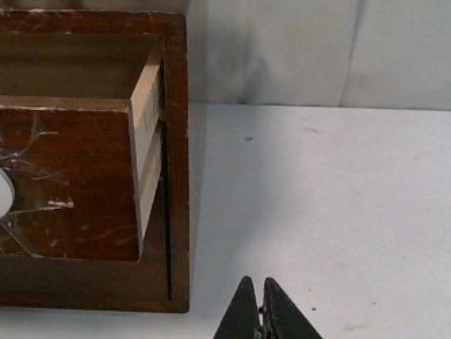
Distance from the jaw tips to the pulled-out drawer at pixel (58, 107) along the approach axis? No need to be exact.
11 cm

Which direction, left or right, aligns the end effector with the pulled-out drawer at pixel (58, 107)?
left

